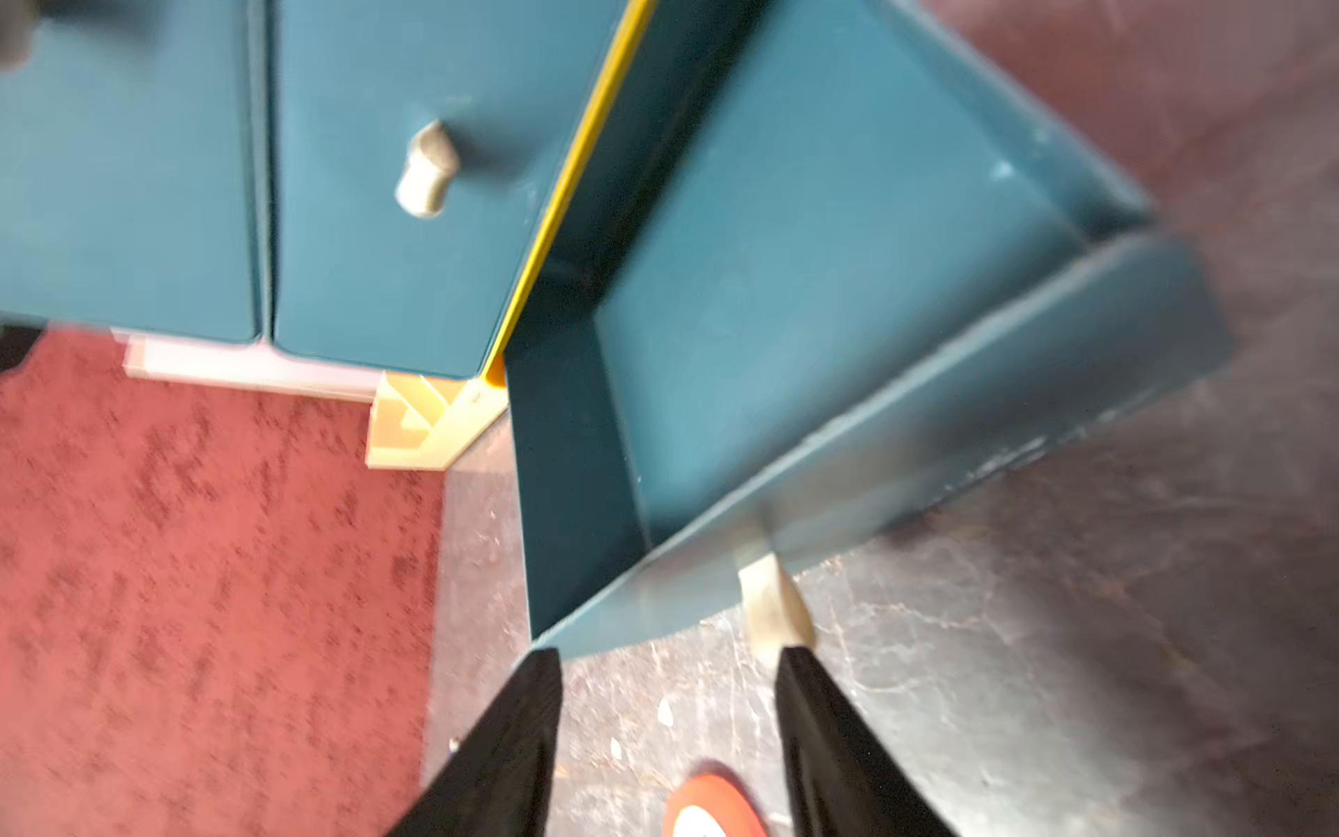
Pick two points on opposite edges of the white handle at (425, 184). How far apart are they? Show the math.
True span ~ 2.6 cm
Edge pixels: (416, 217), (443, 126)
Apparent span = sqrt((443 - 416)**2 + (217 - 126)**2) = 95 px
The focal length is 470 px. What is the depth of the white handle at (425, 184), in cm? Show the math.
Distance from the camera = focal length * true span / apparent span = 470 * 2.6 / 95 = 12.9 cm
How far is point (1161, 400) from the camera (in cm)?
8.8
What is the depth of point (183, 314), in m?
0.15
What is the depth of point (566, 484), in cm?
19.8
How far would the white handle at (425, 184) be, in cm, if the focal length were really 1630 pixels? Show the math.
Distance from the camera = focal length * true span / apparent span = 1630 * 2.6 / 95 = 44.6 cm
